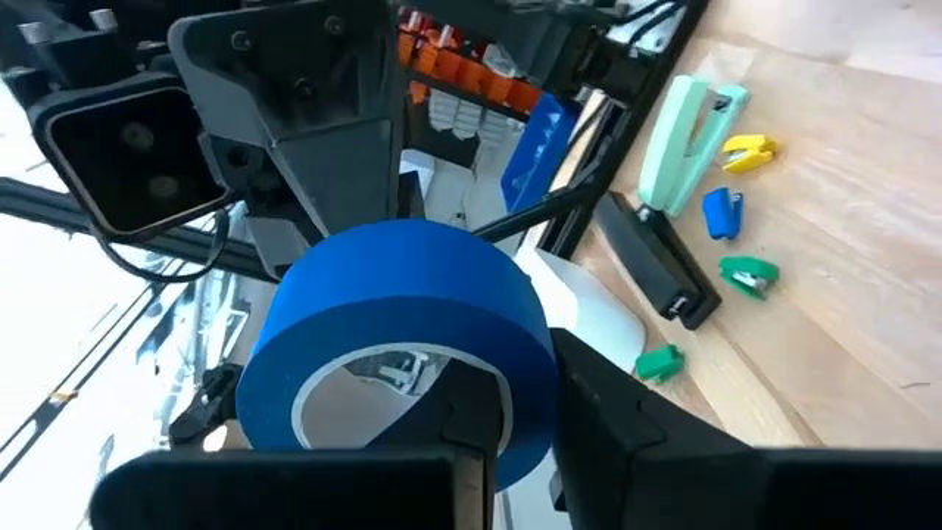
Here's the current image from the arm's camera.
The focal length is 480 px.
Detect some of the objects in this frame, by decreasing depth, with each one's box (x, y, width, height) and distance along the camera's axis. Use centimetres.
- white plastic object: [478, 110, 31, 39]; 274.5 cm
- white plastic object: [452, 100, 31, 40]; 259.8 cm
- white plastic object: [428, 88, 33, 44]; 256.7 cm
- blue plastic bin: [500, 94, 81, 119]; 228.2 cm
- white plastic object: [515, 247, 131, 127]; 41.9 cm
- mint green stapler: [639, 75, 110, 141]; 40.8 cm
- black stapler: [595, 191, 126, 139]; 40.7 cm
- yellow mini stapler: [721, 134, 56, 40]; 36.3 cm
- blue mini stapler: [702, 187, 41, 53]; 36.2 cm

